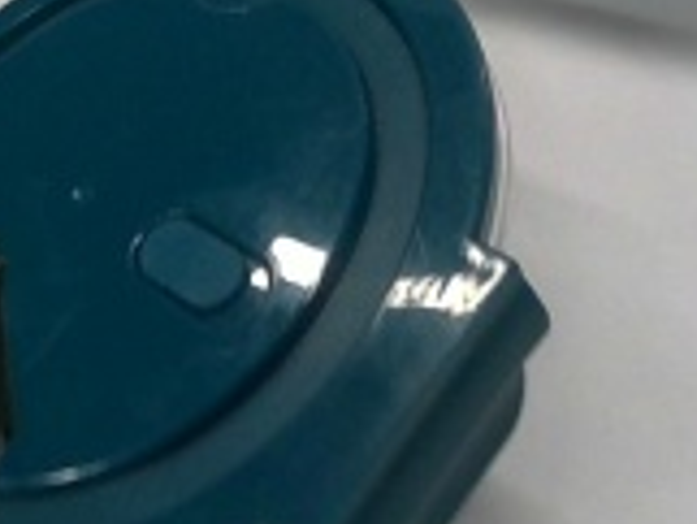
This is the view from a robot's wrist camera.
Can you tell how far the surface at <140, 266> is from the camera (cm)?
roughly 15 centimeters
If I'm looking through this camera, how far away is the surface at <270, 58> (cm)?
roughly 17 centimeters
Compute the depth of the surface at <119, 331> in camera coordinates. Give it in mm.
roughly 149 millimeters
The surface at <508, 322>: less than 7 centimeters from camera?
no
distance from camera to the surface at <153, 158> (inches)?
roughly 7 inches
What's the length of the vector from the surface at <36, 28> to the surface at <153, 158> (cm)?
roughly 6 centimeters
